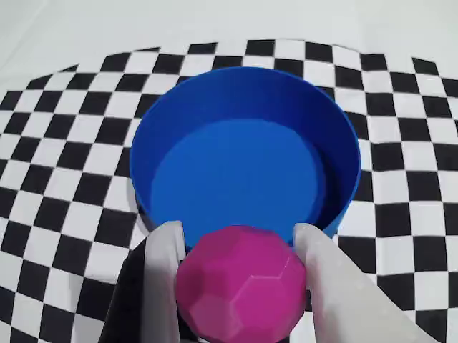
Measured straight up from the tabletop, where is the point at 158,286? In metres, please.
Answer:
0.091 meters.
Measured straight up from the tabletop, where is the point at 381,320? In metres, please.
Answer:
0.099 meters.
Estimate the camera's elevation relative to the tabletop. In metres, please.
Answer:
0.174 meters.
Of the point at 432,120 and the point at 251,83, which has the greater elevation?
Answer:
The point at 251,83.
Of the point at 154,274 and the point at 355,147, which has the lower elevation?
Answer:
The point at 355,147.
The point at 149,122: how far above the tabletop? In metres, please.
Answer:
0.034 meters.
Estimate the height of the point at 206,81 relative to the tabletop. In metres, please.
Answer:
0.033 meters.
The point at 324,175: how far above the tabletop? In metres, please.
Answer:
0.000 meters.
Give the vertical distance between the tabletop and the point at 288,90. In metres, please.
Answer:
0.027 meters.
